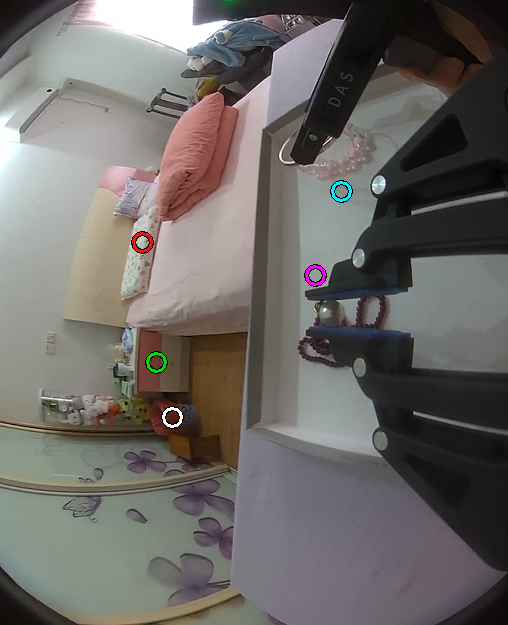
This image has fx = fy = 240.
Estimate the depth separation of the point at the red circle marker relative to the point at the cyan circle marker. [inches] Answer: 51.9
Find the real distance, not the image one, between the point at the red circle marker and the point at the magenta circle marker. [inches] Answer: 63.8
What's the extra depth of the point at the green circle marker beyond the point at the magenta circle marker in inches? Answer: 55.4
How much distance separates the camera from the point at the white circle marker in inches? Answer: 58.6
